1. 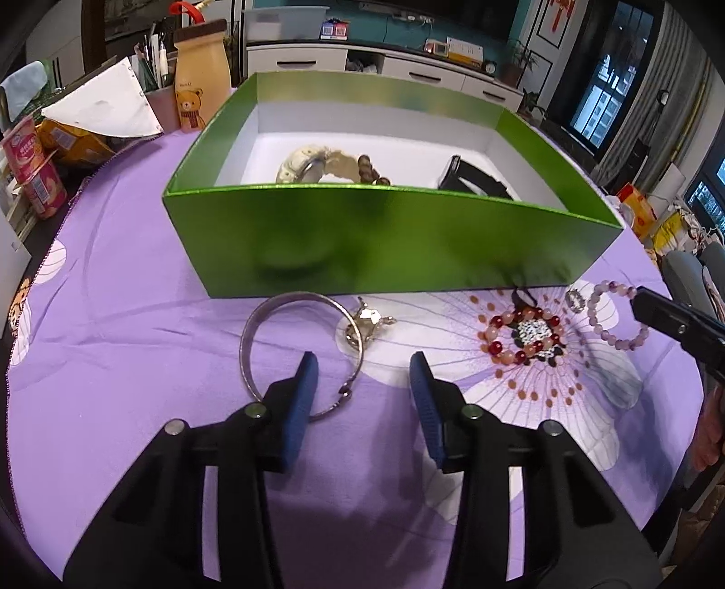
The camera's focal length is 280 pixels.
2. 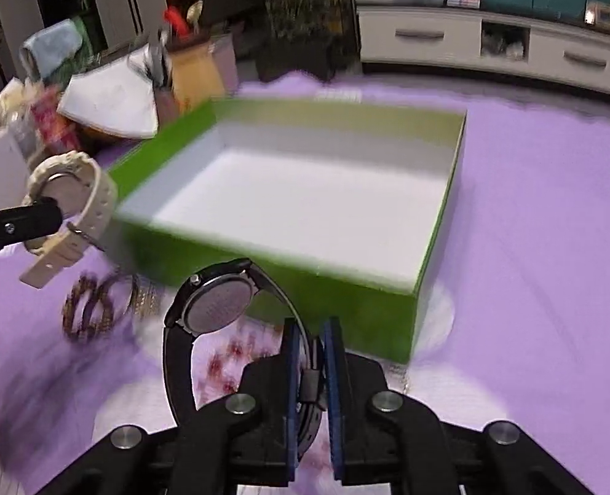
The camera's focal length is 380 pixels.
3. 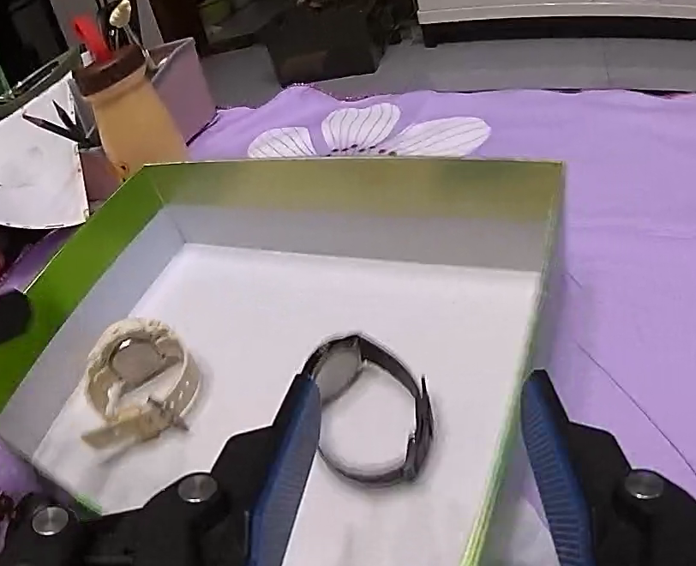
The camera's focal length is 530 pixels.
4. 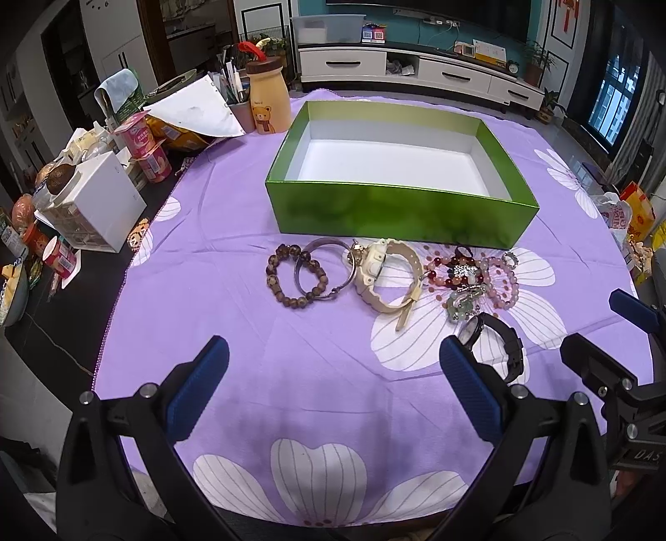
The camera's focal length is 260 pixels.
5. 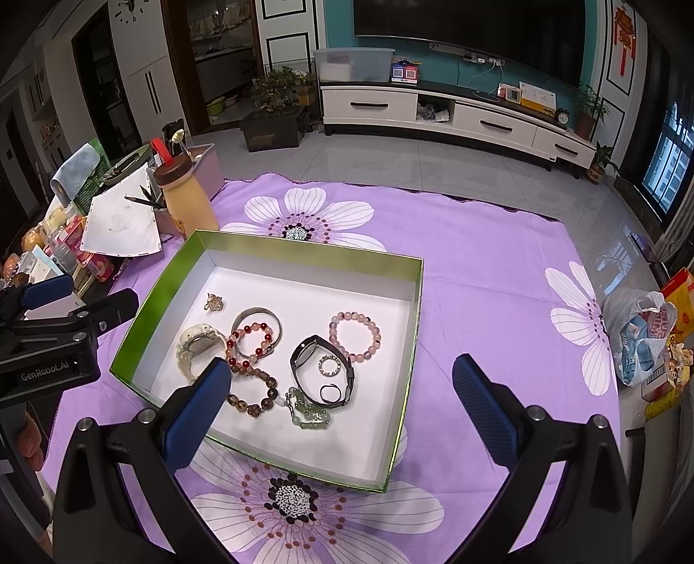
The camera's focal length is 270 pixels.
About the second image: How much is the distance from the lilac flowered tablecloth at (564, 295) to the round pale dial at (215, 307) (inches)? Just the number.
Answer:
9.4
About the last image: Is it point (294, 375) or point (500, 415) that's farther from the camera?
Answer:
point (294, 375)
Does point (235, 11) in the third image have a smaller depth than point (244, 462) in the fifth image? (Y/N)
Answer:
N
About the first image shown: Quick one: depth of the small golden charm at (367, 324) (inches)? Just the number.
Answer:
5.6
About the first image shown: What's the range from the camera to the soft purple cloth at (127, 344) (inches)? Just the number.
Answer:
4.5
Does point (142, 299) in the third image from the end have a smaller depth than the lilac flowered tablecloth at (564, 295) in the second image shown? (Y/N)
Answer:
N
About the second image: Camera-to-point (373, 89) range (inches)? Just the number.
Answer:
21.0
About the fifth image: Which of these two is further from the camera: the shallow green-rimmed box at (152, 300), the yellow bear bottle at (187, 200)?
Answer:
yellow bear bottle
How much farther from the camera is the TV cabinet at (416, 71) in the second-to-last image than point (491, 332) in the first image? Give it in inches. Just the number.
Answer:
48.9
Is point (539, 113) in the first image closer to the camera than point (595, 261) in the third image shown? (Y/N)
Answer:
N
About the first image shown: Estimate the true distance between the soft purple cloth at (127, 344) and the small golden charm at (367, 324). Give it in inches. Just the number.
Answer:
5.5
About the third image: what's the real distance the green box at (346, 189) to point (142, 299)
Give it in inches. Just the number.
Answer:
6.8
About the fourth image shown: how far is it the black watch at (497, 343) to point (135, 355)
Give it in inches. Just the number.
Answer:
14.6
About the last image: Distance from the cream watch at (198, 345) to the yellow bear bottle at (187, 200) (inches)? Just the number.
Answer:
8.5
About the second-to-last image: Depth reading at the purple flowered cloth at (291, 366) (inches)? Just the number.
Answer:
7.9
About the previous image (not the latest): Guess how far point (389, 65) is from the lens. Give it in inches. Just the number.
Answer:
55.3
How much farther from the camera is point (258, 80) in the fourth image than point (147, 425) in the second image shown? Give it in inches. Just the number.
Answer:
4.8
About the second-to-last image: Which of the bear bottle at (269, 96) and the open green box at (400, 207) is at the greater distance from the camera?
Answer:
bear bottle
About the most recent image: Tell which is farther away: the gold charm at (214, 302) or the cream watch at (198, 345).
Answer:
gold charm
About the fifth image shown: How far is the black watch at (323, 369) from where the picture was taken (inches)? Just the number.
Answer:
10.3
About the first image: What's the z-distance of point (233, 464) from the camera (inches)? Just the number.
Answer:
2.1
